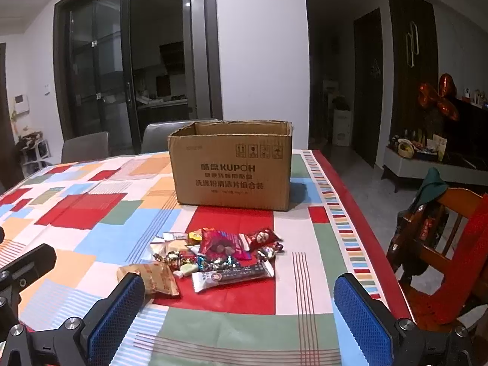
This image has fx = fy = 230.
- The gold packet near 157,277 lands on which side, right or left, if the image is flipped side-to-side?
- right
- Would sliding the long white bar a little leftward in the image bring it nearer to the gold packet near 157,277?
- yes
